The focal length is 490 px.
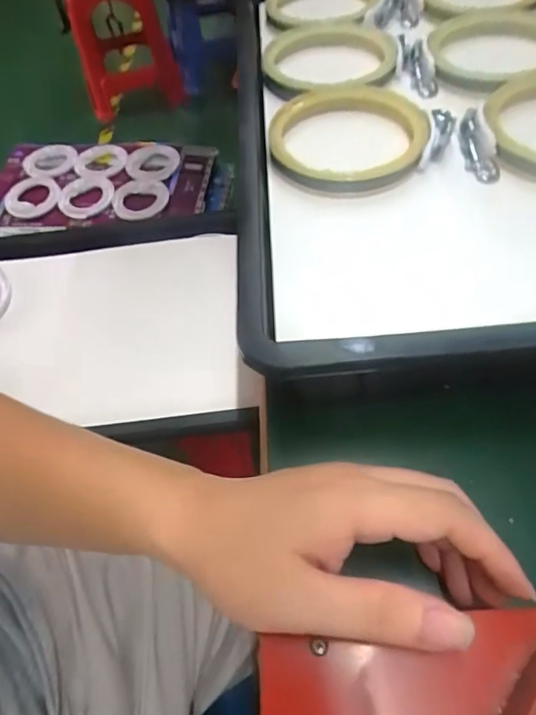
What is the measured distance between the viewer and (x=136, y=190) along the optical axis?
3.808 ft

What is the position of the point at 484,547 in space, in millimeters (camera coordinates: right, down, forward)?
(94, 82, 212)

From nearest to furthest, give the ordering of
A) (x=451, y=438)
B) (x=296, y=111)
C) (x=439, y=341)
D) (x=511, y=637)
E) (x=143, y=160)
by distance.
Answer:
1. (x=511, y=637)
2. (x=439, y=341)
3. (x=451, y=438)
4. (x=296, y=111)
5. (x=143, y=160)

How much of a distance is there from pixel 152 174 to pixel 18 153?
363 millimetres

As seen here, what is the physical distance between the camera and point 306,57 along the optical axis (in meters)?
0.484

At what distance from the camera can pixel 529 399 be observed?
12.46 inches

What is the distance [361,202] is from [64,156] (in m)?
1.140

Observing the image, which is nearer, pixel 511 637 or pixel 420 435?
pixel 511 637

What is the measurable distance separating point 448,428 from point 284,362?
0.478ft

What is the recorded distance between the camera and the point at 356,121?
1.396 ft

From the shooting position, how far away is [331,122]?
42.8 centimetres

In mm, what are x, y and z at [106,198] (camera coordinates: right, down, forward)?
(-381, -376, 1163)

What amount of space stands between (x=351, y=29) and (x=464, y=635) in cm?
53.6

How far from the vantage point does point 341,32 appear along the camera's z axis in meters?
0.481

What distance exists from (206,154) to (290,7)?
758 mm

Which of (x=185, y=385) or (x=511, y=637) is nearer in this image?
(x=511, y=637)

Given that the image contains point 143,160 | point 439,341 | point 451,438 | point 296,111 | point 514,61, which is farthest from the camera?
point 143,160

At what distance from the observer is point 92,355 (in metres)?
0.802

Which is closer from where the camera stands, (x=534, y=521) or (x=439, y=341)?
(x=439, y=341)

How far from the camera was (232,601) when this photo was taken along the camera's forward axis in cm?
21.7

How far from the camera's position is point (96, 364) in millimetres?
805

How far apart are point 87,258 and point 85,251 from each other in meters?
0.011

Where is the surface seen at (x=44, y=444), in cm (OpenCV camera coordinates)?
(-13.0, 5.1, 28.7)
